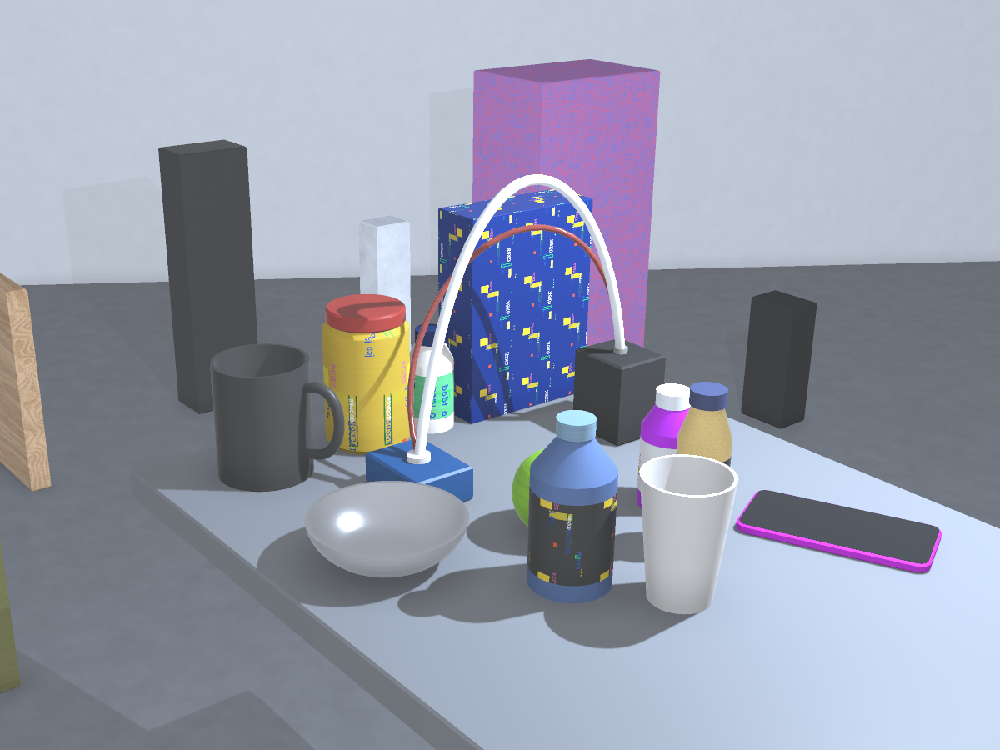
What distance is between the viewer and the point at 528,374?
131.3 cm

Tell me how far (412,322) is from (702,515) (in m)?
3.334

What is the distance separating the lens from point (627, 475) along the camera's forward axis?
1181mm

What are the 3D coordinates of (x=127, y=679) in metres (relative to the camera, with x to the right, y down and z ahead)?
(-0.678, 0.554, 2.328)

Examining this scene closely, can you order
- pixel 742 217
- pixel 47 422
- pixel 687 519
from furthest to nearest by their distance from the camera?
pixel 742 217
pixel 47 422
pixel 687 519

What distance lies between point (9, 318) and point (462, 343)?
1916mm

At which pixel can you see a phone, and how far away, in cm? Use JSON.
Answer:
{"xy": [841, 531], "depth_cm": 106.9}

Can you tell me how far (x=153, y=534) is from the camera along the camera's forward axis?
111.70 inches

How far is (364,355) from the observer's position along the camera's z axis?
1171mm

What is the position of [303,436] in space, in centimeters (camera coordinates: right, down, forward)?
(-17.5, 5.5, 114.4)

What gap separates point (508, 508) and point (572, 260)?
0.308 m

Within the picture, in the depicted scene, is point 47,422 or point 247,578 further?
point 47,422

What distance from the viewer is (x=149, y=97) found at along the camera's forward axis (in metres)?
4.345

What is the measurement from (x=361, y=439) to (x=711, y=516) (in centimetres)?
39.9

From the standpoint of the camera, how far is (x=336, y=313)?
3.849 feet

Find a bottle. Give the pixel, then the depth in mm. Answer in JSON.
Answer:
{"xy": [572, 514], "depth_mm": 944}

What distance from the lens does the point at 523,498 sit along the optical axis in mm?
1041

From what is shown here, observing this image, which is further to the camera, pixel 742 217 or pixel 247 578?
pixel 742 217

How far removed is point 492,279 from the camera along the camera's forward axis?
4.085 ft
